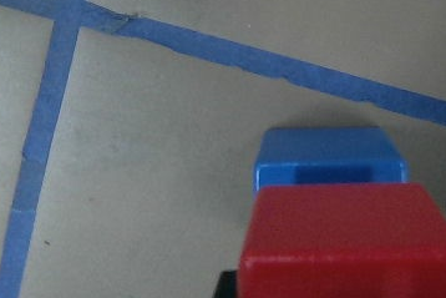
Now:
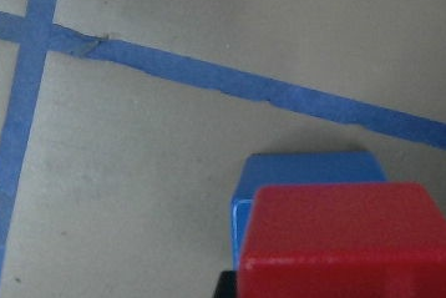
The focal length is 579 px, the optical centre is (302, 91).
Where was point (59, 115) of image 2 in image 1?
[89, 88]
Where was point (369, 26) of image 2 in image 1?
[381, 10]
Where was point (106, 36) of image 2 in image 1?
[135, 14]
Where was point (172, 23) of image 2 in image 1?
[197, 3]
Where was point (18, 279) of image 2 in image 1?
[47, 242]
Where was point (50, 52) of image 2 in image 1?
[82, 29]
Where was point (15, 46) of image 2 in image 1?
[50, 22]
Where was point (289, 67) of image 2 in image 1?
[306, 47]
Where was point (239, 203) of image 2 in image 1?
[261, 167]
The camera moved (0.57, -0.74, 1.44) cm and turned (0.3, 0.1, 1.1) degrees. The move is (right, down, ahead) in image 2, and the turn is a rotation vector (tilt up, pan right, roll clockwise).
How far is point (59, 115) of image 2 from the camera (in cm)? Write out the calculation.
Match in image 1: (89, 88)
Lens distortion: small
With the camera's turn undone = (89, 88) rotated by (-0.3, -0.1, -1.1) degrees = (88, 95)
Shift in x = 88 − 59 = 29 px
Pixels from centre = 88 − 302 = -214 px
Depth = (focal length × move right − pixels from centre × move ahead) ÷ shift = (579 × 0.57 − (-214) × 1.44) ÷ 29 = (330.03 − (-308.16)) ÷ 29 = 638.19 ÷ 29 = 22.0 cm
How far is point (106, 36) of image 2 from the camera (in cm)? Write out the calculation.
Match in image 1: (135, 14)
Lens distortion: small
With the camera's turn undone = (135, 14) rotated by (-0.3, -0.1, -1.1) degrees = (133, 20)
Shift in x = 133 − 106 = 27 px
Pixels from centre = 133 − 302 = -169 px
Depth = (focal length × move right − pixels from centre × move ahead) ÷ shift = (579 × 0.57 − (-169) × 1.44) ÷ 27 = (330.03 − (-243.36)) ÷ 27 = 573.39 ÷ 27 = 21.2 cm
